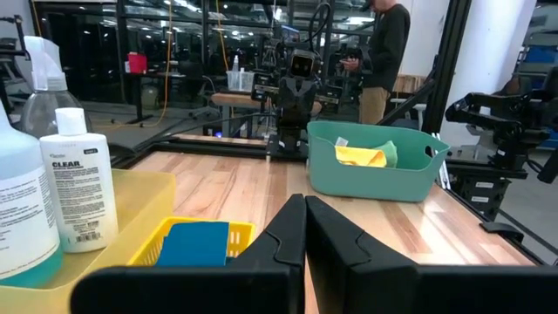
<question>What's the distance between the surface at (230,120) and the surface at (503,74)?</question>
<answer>11.3 feet</answer>
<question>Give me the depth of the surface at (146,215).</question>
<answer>1.1 feet</answer>
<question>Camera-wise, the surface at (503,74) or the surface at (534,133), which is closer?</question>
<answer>the surface at (534,133)</answer>
